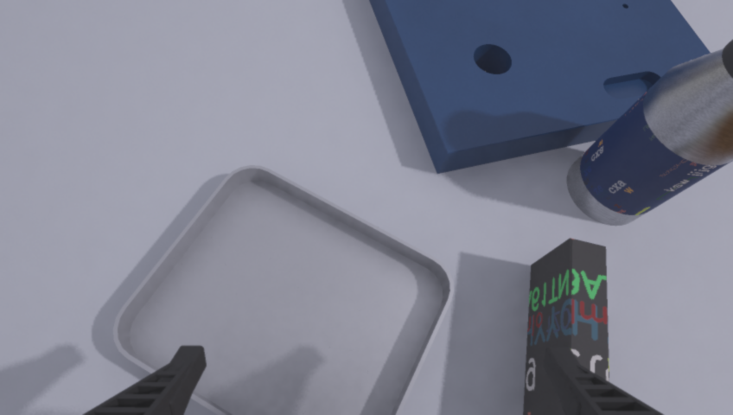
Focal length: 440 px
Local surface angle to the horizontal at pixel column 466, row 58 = 0°
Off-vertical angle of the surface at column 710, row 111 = 25°
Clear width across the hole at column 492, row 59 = 2.4 cm
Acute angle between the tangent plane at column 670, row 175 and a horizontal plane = 90°
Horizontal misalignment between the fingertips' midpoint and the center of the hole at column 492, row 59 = 19.3 cm
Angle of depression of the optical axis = 65°
